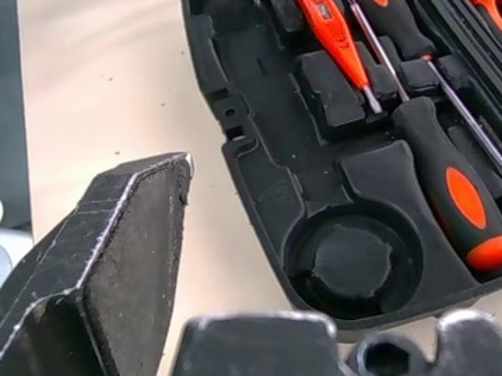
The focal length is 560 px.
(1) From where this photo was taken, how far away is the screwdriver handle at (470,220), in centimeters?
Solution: 23.9 centimeters
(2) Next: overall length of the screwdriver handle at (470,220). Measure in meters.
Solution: 0.090 meters
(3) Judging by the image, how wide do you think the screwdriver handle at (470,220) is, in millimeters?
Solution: 25 millimeters
